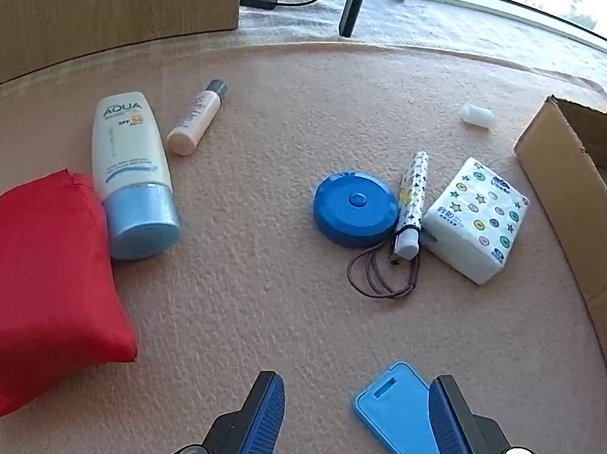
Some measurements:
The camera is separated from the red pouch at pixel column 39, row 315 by 0.12 m.
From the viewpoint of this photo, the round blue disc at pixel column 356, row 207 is 0.22 m away.
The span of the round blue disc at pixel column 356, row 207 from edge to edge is 0.05 m.
